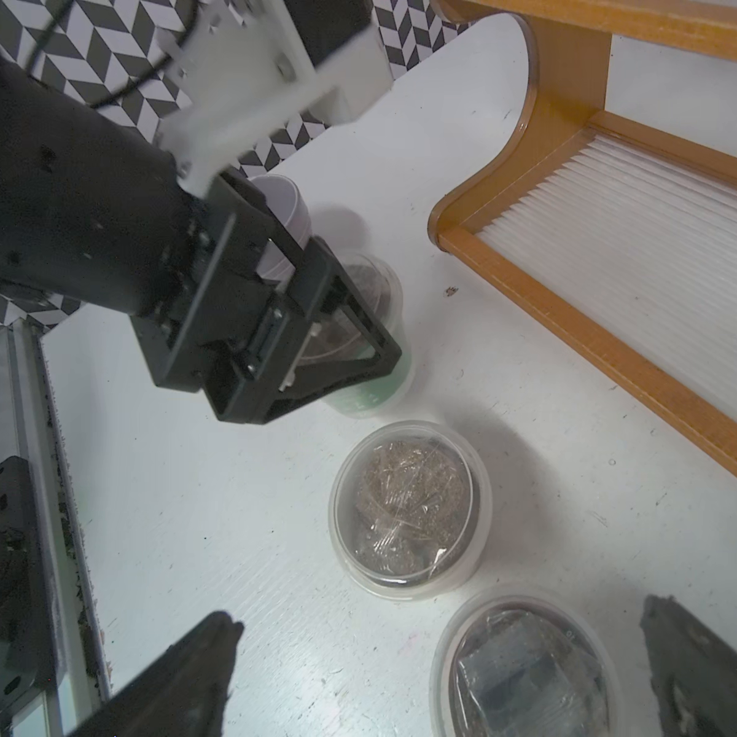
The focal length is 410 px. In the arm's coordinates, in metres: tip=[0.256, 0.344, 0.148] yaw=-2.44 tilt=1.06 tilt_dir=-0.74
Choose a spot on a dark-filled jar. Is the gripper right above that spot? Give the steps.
Dark-filled jar: at (524, 669)
Where the gripper would land: (465, 645)
Error right in the picture ≈ 0.021 m
Error up in the picture ≈ -0.007 m
Picture right, in the arm's axes = (cos(yaw), sin(yaw)) = (cos(-2.44), sin(-2.44)) = (-0.764, -0.645)
Picture up, in the arm's axes = (-sin(yaw), cos(yaw)) = (0.645, -0.764)
Move = error right × picture right + error up × picture up = 0.021 × (-0.764, -0.645) + (-0.007) × (0.645, -0.764) = (-0.021, -0.008) m
Target = tip + move = (0.256, 0.344) + (-0.021, -0.008) = (0.235, 0.336) m
Length of the move = √((-0.021)² + (-0.008)²) = 0.022 m
Lined up (within 0.02 m)? 0.022 ≥ 0.02, so no
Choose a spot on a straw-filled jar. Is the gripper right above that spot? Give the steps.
Straw-filled jar: at (409, 509)
Where the gripper would land: (465, 645)
Error right in the picture ≈ -0.023 m
Error up in the picture ≈ 0.051 m
Picture right, in the arm's axes = (cos(yaw), sin(yaw)) = (cos(-2.44), sin(-2.44)) = (-0.764, -0.645)
Picture up, in the arm's axes = (-sin(yaw), cos(yaw)) = (0.645, -0.764)
Move = error right × picture right + error up × picture up = -0.023 × (-0.764, -0.645) + 0.051 × (0.645, -0.764) = (0.050, -0.024) m
Target = tip + move = (0.256, 0.344) + (0.050, -0.024) = (0.306, 0.320) m
Length of the move = √(0.050² + (-0.024)²) = 0.055 m
Lined up (within 0.02 m)? 0.055 ≥ 0.02, so no
